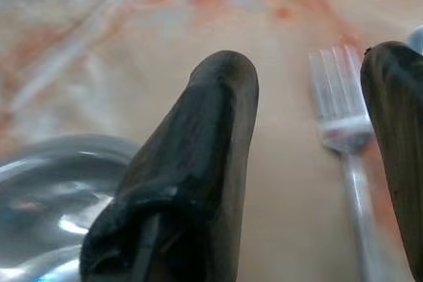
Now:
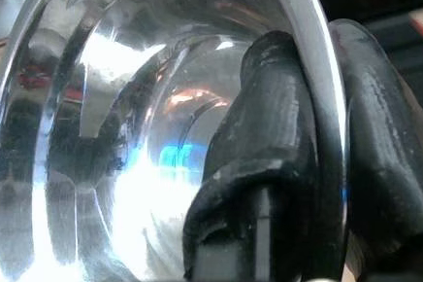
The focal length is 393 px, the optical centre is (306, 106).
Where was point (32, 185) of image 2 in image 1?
out of view
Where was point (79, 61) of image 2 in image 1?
out of view
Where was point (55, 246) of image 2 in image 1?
out of view
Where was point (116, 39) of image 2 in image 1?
out of view
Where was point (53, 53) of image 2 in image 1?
out of view
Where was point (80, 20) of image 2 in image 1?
out of view
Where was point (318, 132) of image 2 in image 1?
moved
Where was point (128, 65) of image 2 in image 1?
out of view
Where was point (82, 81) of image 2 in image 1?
out of view
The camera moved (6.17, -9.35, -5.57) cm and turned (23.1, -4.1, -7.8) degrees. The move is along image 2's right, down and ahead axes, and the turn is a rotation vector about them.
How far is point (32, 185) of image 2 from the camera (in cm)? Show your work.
Same point in image 1: out of view, so can't triangulate
Estimated depth ≈ 14.6 cm
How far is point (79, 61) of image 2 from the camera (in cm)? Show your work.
Same point in image 1: out of view, so can't triangulate
Estimated depth ≈ 14.2 cm
